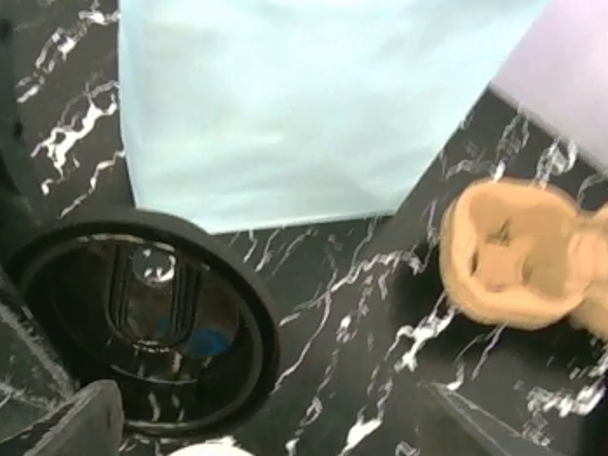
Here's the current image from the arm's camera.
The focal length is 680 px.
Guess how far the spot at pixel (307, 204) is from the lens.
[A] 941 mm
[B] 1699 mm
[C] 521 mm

C

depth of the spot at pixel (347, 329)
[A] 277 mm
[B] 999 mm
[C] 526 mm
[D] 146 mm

C

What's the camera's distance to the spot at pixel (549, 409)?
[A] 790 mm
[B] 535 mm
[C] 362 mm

B

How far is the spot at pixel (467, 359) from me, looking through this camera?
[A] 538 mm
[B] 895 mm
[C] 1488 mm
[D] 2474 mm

A

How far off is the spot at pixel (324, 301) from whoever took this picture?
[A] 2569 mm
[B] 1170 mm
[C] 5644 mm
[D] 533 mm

D

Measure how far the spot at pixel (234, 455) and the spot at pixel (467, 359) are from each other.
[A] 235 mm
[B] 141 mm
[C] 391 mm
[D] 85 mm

A

